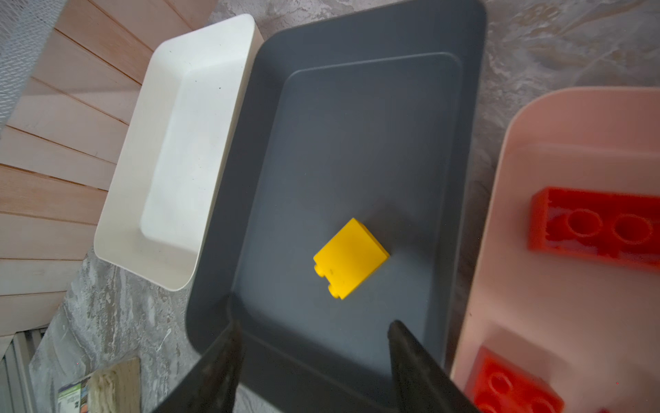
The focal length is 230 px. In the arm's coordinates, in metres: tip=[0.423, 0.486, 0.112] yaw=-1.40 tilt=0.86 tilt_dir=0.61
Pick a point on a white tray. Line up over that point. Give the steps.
White tray: pixel (170, 165)
Spot straight below the gripper: (363, 307)
Gap right in the image ≈ -0.251 m
Gap up in the image ≈ 0.156 m
Image right, in the arm's axes = (cos(yaw), sin(yaw)) = (cos(-1.40), sin(-1.40)) = (0.170, -0.985)
Image up, in the arm's axes = (-sin(yaw), cos(yaw)) = (0.985, 0.170)
Move = gap right * image right + gap up * image up = -0.251 * (0.170, -0.985) + 0.156 * (0.985, 0.170) = (0.111, 0.274) m
Target = tip + move = (0.423, 0.486) + (0.111, 0.274) = (0.534, 0.760) m
Length of the move = sqrt(0.111^2 + 0.274^2) = 0.296 m
Lined up before moving (within 0.02 m)? 0.296 >= 0.02, so no
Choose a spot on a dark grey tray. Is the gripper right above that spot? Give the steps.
Dark grey tray: pixel (351, 142)
Spot straight below the gripper: (363, 307)
Gap right in the image ≈ 0.000 m
Gap up in the image ≈ 0.127 m
Image right, in the arm's axes = (cos(yaw), sin(yaw)) = (cos(-1.40), sin(-1.40)) = (0.170, -0.985)
Image up, in the arm's axes = (-sin(yaw), cos(yaw)) = (0.985, 0.170)
Move = gap right * image right + gap up * image up = 0.000 * (0.170, -0.985) + 0.127 * (0.985, 0.170) = (0.125, 0.022) m
Target = tip + move = (0.423, 0.486) + (0.125, 0.022) = (0.548, 0.508) m
Length of the move = sqrt(0.125^2 + 0.022^2) = 0.127 m
Lined up (within 0.02 m)? 0.127 >= 0.02, so no
